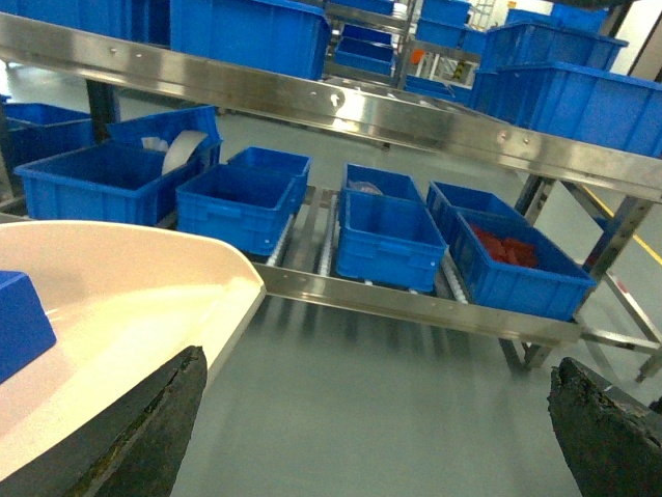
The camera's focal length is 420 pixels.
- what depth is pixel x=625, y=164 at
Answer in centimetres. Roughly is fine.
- Depth: 100 centimetres.
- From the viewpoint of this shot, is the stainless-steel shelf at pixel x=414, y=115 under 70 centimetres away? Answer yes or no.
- no
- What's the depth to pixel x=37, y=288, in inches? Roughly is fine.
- 11 inches.
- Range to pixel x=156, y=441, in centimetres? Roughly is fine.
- Looks like 8 centimetres.
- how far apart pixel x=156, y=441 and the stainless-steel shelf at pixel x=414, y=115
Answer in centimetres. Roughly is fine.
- Looks like 96 centimetres.
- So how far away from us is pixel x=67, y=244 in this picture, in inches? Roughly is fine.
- Looks like 11 inches.
